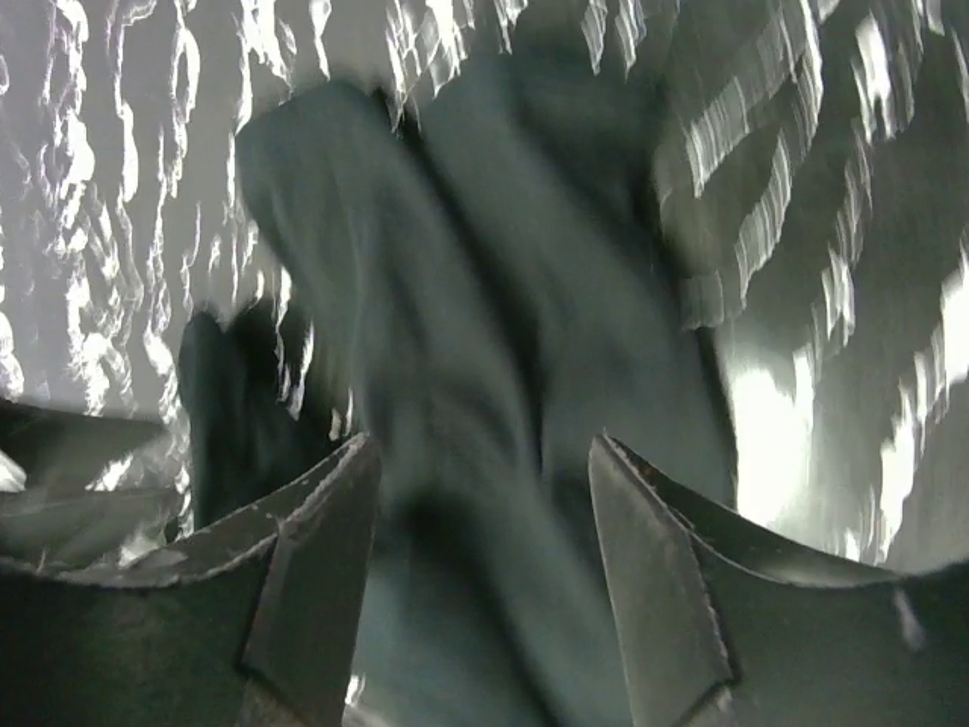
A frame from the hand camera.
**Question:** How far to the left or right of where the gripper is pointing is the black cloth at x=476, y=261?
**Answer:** Left by 0.4 cm

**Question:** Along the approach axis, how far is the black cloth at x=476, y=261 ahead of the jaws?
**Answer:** About 12.2 cm

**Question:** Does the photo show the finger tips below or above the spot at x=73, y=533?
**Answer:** Above

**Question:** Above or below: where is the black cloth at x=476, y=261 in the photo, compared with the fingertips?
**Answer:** Above

